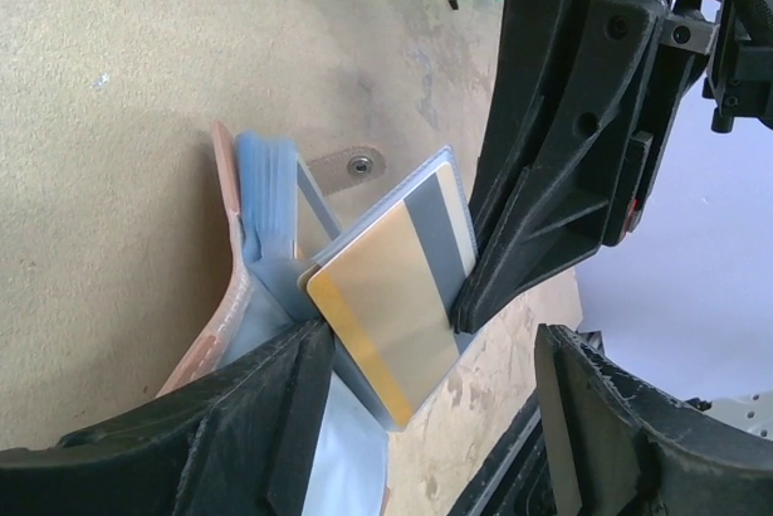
Straight-line range from the fingertips to the tan-gold credit card at (383, 285): 2.0 centimeters.
